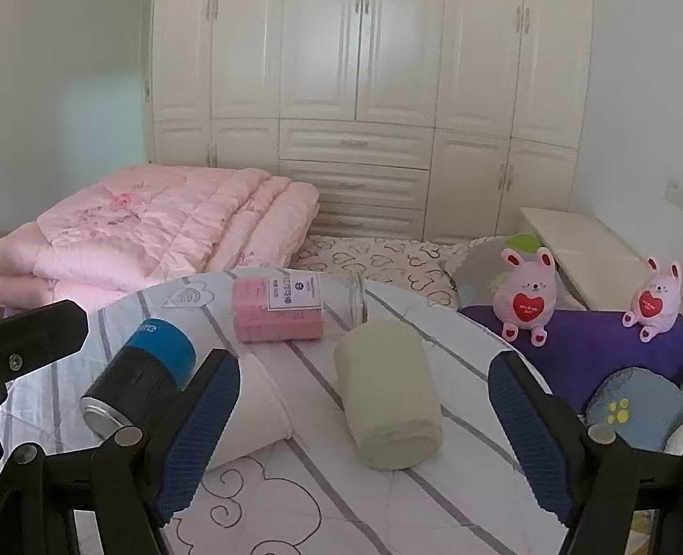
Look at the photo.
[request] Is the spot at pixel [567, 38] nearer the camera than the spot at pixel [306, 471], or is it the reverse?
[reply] the spot at pixel [306, 471]
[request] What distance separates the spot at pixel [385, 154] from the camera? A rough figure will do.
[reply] 1.88 m
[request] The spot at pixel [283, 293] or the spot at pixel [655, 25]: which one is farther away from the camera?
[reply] the spot at pixel [655, 25]
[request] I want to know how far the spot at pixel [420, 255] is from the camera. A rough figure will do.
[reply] 1.54 m
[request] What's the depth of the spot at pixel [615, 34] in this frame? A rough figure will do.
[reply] 1.17 m
